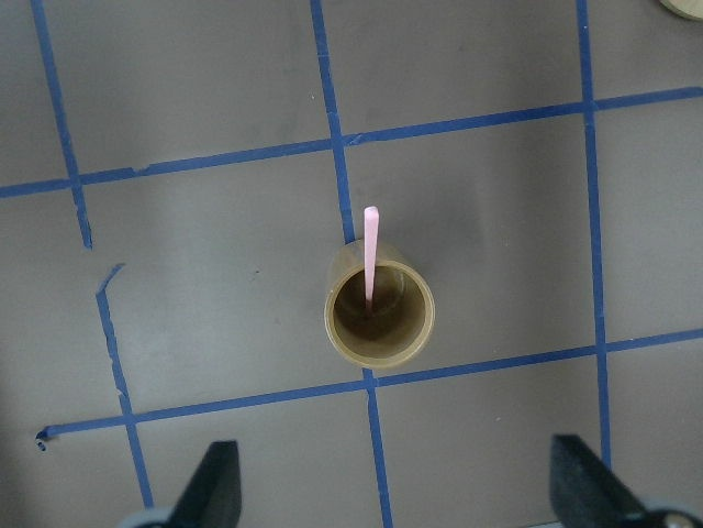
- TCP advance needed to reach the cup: 26.3 cm
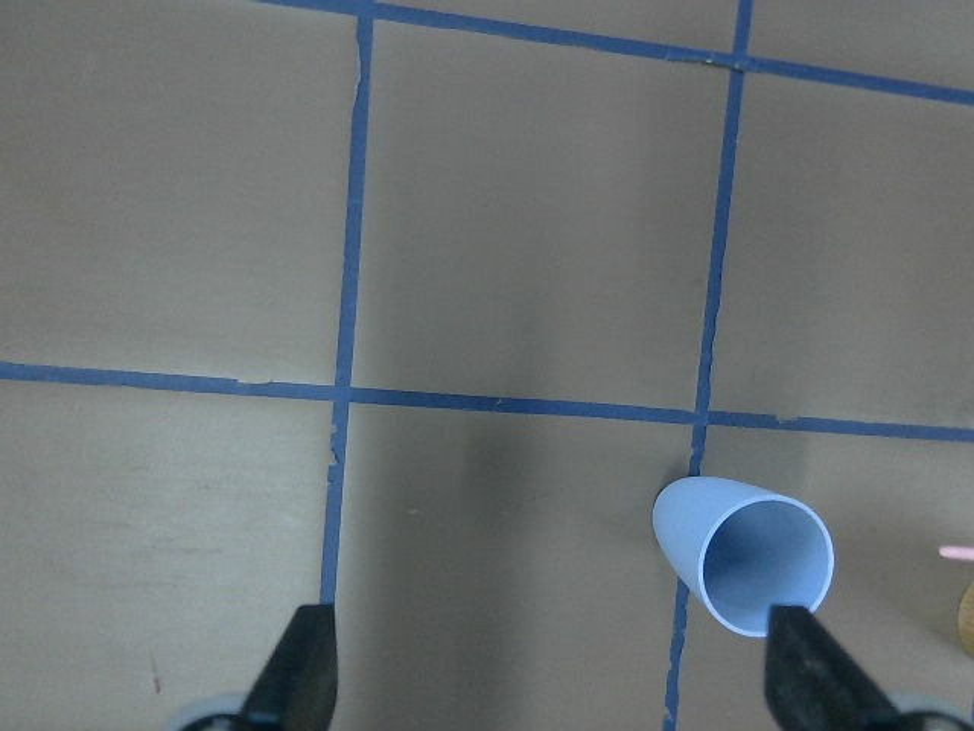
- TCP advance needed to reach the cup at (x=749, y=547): 29.2 cm
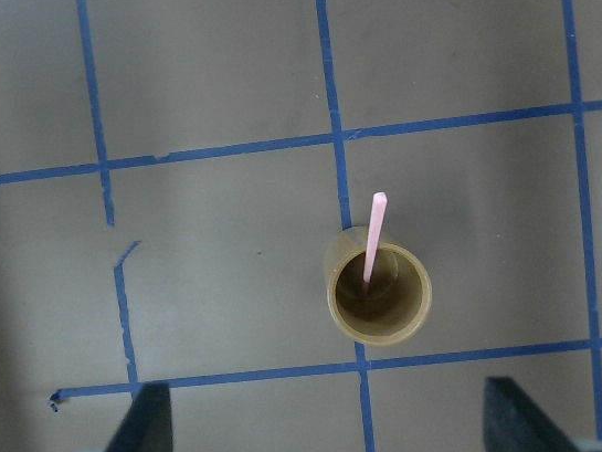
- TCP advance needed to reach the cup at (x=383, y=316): 29.3 cm
